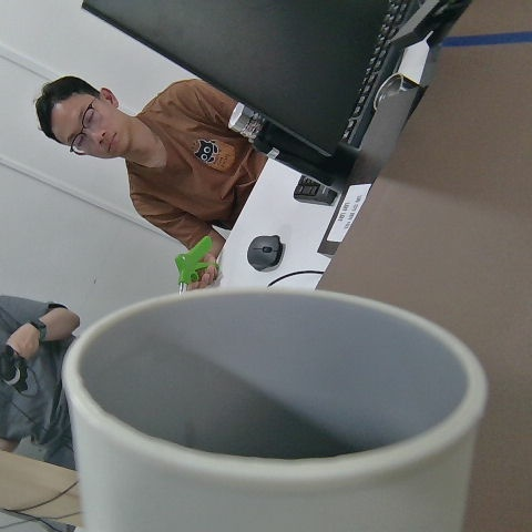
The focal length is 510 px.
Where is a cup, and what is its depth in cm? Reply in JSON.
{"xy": [233, 410], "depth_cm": 14.9}
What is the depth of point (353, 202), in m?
0.65
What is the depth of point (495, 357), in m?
0.34
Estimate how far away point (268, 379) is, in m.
0.15
